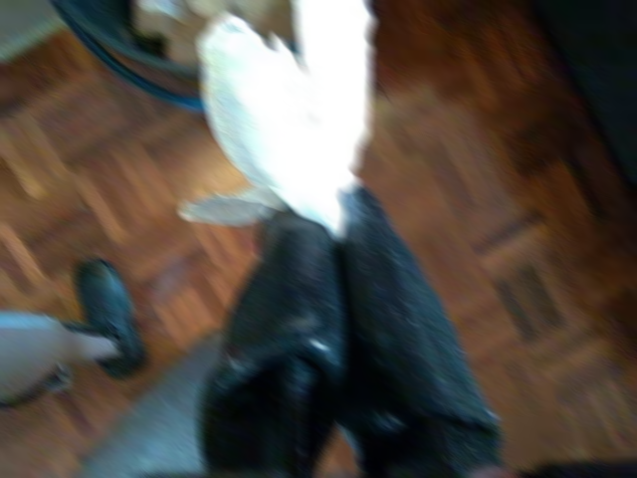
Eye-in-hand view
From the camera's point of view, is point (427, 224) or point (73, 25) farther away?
Point (427, 224).

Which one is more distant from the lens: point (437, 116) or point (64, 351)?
Point (437, 116).

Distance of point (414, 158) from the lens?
64.4 cm.

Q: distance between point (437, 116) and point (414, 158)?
7.6 cm.

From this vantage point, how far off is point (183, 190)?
62.6 cm.

